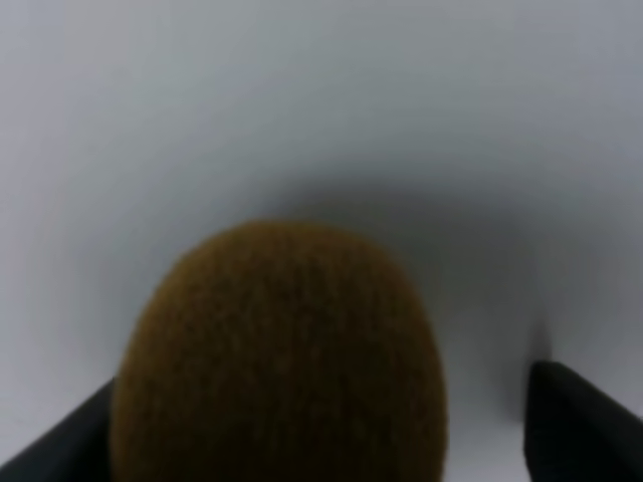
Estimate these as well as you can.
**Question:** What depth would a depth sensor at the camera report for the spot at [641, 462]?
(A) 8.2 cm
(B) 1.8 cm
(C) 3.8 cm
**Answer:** (A)

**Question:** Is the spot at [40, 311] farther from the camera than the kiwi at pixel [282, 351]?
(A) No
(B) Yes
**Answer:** (B)

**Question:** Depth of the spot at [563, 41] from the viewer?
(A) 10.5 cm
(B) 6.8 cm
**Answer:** (A)

